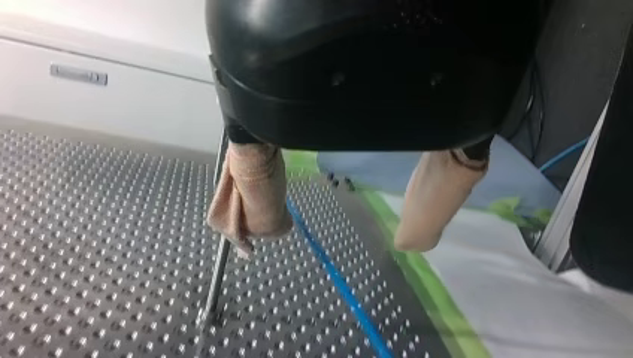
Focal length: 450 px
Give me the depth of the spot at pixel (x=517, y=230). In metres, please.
0.785 m
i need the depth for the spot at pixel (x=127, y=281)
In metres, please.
0.354 m
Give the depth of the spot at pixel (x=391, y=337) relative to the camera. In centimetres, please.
37.3 cm
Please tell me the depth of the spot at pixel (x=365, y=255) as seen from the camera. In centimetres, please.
50.3 cm
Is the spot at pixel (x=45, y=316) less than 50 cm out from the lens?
yep
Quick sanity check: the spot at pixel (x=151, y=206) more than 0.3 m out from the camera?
yep
